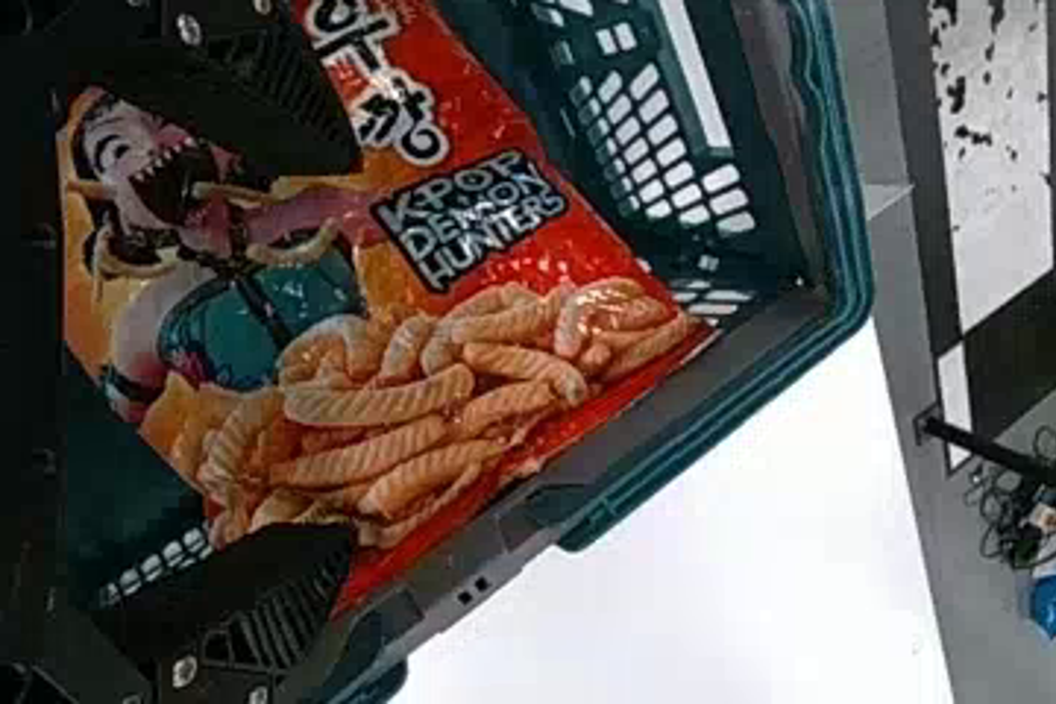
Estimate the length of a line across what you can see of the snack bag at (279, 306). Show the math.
Real span ≈ 14.7 cm
Endpoints: (127, 419), (528, 123)
Span in the image = √((528 − 127)² + (419 − 123)²) = 498 px
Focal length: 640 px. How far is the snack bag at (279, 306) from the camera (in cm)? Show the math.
Distance from the camera = focal length × real span ÷ span in the image = 640 × 14.7 ÷ 498 = 18.9 cm
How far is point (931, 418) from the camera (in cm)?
177.1
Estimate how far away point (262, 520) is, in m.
0.177
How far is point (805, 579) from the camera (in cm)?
48.5
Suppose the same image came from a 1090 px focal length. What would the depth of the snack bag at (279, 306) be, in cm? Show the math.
Distance from the camera = focal length × real span ÷ span in the image = 1090 × 14.7 ÷ 498 = 32.2 cm
